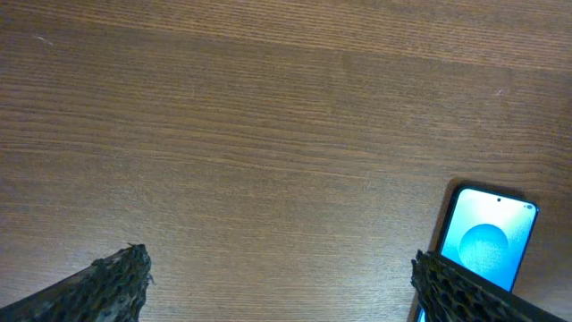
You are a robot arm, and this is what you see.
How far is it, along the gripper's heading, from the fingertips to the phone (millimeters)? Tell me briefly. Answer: That'd be 138 mm.
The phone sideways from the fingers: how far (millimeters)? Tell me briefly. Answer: Estimate: 181 mm to the right.
